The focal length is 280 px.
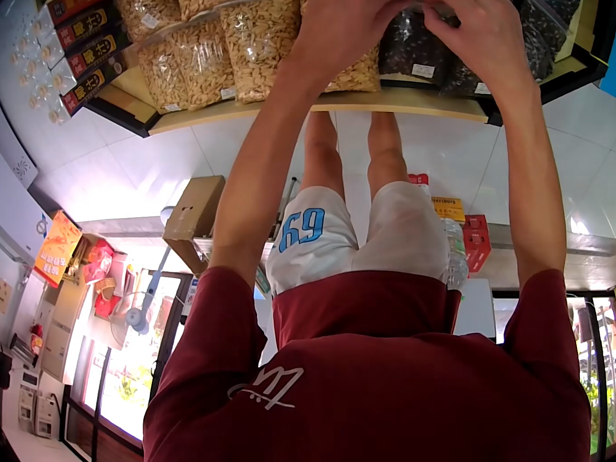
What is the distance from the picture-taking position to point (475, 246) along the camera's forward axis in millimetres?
1436

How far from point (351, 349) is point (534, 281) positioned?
254 mm

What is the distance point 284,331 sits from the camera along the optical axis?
1.694 ft

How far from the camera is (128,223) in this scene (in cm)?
254.1

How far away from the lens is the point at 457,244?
4.286ft

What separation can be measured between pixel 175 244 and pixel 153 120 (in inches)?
43.85

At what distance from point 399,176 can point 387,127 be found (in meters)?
0.237

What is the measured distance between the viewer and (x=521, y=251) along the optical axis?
0.944 ft

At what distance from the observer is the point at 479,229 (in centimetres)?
151.1

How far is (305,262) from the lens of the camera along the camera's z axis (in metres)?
0.574

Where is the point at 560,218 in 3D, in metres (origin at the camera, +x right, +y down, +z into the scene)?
(0.310, -0.025, 0.238)

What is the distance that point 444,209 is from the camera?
58.41 inches

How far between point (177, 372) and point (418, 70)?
0.584 metres

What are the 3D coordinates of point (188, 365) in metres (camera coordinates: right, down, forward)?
(-0.115, 0.120, 0.220)

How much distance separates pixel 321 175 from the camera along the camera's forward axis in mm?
694

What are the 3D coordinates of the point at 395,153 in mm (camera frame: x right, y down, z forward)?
(256, -238, 787)
